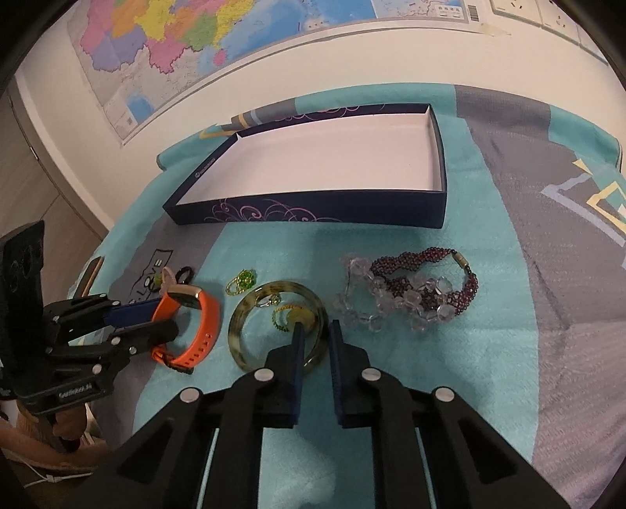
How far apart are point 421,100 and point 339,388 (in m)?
0.372

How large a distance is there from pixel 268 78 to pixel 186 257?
0.335m

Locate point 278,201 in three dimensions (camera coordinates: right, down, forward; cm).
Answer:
(-2.8, -5.4, 17.8)

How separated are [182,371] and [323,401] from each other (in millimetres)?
97

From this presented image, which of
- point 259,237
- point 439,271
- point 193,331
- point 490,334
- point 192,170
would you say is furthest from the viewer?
point 192,170

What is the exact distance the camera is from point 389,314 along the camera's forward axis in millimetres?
125

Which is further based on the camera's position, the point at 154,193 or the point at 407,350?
the point at 154,193

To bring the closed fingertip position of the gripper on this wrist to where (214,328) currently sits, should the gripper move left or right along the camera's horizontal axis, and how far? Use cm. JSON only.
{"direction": "left", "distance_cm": 6.7}

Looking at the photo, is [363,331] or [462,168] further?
[462,168]

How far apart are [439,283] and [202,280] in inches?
7.06

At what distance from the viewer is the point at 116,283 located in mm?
246

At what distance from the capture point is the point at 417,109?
22.2 cm

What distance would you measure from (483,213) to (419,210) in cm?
5.7

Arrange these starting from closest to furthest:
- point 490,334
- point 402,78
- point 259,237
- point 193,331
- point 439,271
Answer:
point 490,334, point 439,271, point 193,331, point 259,237, point 402,78

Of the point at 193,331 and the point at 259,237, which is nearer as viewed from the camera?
the point at 193,331

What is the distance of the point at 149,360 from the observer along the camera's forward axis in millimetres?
155

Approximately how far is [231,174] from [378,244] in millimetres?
235

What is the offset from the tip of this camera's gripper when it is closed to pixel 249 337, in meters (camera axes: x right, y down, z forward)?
(-0.042, 0.006, 0.014)

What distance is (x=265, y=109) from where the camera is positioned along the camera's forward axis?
0.351 metres

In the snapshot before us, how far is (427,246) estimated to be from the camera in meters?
0.142

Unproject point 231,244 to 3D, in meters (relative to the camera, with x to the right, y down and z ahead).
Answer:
(-0.074, -0.023, 0.205)

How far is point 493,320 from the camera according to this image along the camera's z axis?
0.101 meters

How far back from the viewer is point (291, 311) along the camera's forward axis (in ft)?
0.466

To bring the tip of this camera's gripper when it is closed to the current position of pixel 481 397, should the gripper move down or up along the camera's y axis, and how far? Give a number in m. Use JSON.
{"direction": "down", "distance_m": 0.024}

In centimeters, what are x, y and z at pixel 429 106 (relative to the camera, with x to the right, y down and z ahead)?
(13.5, -19.3, 20.8)

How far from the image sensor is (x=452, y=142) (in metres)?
0.202

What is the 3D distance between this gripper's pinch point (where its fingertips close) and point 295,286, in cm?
3.5
